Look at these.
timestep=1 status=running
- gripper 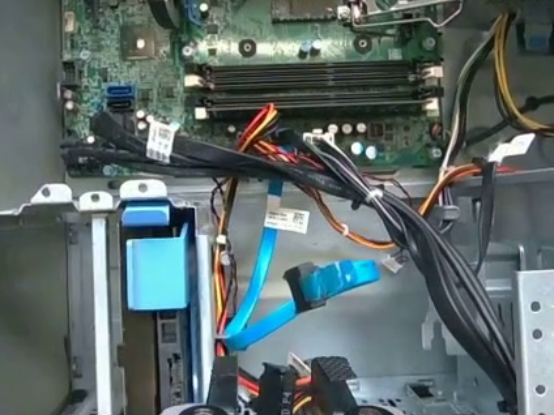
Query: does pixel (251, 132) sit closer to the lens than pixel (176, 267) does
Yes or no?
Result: no
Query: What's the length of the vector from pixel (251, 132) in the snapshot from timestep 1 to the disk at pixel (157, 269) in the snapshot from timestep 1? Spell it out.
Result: ten centimetres
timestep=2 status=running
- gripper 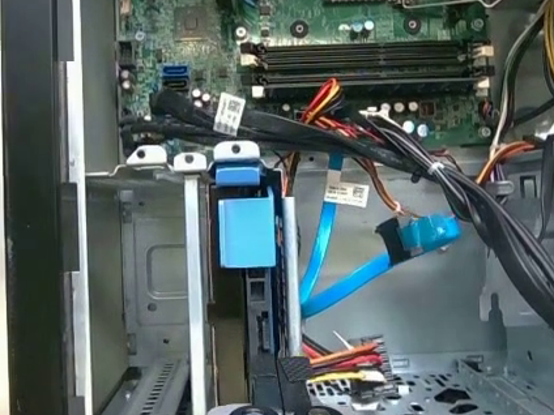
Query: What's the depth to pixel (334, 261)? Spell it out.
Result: thirty-six centimetres
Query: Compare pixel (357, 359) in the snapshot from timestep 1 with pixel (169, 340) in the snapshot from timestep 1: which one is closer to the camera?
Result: pixel (169, 340) in the snapshot from timestep 1
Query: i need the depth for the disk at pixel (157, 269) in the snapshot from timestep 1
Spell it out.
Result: nineteen centimetres
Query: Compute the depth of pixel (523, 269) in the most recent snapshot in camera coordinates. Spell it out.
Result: twenty-four centimetres
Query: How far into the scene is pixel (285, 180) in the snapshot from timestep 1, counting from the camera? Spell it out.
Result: twenty-eight centimetres
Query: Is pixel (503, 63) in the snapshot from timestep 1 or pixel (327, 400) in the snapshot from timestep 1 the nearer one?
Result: pixel (327, 400) in the snapshot from timestep 1
